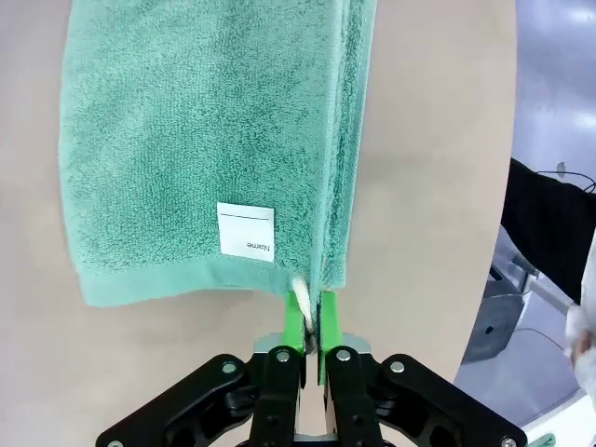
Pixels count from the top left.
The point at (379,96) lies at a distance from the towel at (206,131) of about 10 cm.
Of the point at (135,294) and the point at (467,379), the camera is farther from the point at (467,379).
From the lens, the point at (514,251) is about 139 cm away.
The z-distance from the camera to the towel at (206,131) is 16 cm.
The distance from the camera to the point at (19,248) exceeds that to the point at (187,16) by 3 cm.
